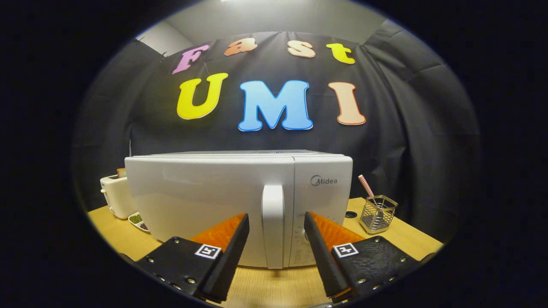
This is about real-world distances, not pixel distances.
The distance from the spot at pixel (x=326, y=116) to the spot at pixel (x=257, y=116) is 332 mm.
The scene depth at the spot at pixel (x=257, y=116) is 634 mm.
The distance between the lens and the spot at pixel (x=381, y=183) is 602 mm.
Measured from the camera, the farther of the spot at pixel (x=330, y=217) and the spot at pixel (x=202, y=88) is the spot at pixel (x=202, y=88).
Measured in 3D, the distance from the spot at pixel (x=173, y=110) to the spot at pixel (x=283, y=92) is 647 mm.
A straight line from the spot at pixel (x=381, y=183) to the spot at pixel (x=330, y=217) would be 668 mm long.
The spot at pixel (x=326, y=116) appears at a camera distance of 634 mm.
